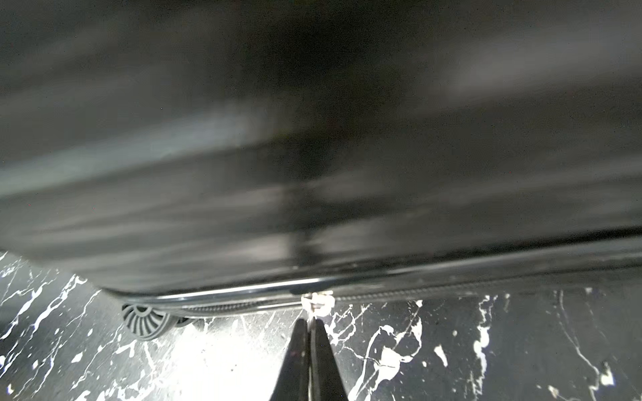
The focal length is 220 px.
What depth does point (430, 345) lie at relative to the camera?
0.507ft

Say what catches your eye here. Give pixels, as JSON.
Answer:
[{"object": "black zipper track", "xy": [443, 288]}]

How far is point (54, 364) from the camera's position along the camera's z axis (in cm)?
21.0

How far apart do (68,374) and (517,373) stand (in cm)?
35.8

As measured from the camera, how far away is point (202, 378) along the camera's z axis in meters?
0.177

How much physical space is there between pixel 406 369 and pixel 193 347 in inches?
6.61

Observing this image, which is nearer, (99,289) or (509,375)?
(509,375)

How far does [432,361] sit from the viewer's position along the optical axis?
151 millimetres

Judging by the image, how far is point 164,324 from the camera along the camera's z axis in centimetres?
18.5

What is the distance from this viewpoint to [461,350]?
5.91 inches

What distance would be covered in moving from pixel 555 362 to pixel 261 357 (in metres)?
0.194

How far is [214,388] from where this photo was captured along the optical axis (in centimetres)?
17.2

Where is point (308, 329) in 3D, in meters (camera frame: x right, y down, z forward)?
(-0.001, 0.045, 0.085)

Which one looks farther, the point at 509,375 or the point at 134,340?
the point at 134,340

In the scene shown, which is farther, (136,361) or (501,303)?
(136,361)

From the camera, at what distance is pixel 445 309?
161 millimetres

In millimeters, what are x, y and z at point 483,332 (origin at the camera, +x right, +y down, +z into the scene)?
(116, 82, 152)

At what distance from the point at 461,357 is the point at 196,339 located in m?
0.202
